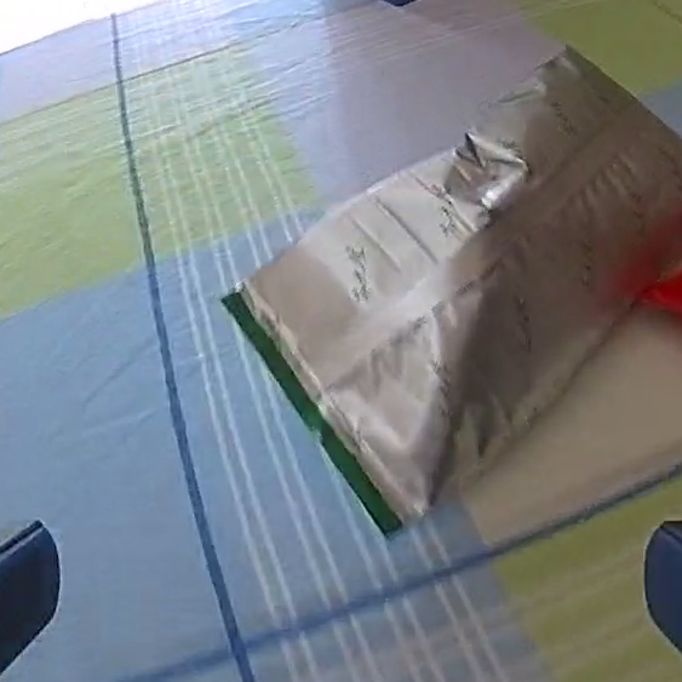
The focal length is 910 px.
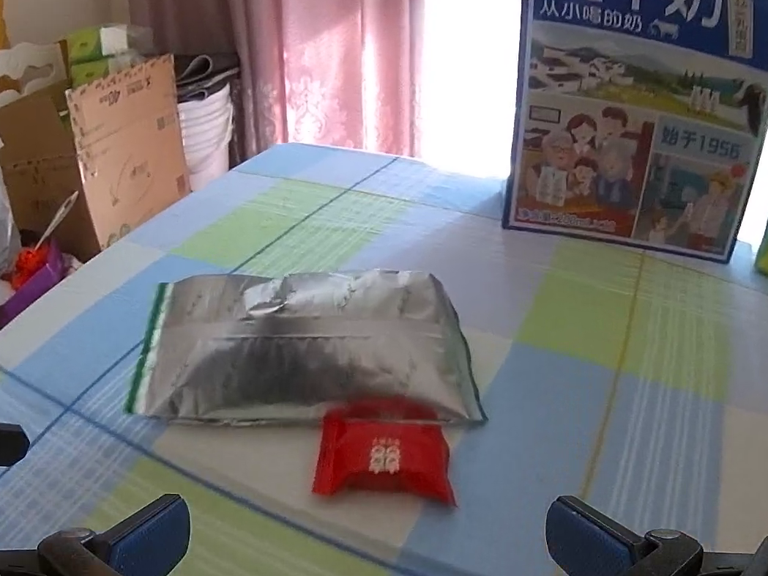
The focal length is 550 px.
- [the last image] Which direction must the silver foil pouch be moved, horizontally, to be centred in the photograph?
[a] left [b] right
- [b]
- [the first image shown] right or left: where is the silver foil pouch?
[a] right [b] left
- [a]
